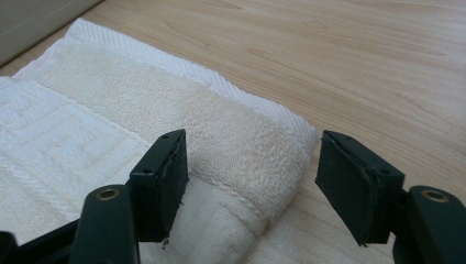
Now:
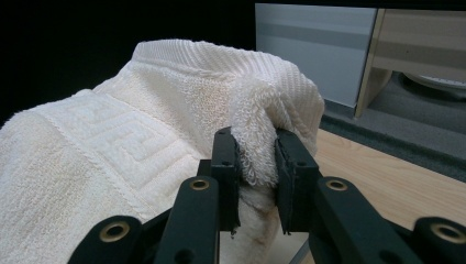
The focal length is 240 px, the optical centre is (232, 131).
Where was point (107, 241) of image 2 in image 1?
on the gripper
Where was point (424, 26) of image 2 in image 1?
out of view
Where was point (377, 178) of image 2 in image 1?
out of view
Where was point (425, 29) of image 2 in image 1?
out of view
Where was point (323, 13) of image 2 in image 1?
out of view
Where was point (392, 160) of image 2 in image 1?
out of view
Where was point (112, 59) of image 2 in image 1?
out of view
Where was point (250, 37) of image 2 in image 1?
out of view
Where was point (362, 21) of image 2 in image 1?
out of view
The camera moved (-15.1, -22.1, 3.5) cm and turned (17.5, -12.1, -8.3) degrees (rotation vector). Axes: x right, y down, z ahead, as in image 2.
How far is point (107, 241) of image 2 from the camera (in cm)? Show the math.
Same point in image 1: it moves with the camera, so can't triangulate
Depth by eye ≈ 5.2 cm
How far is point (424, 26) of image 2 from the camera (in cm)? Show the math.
Same point in image 1: out of view, so can't triangulate
Depth by eye ≈ 100.4 cm
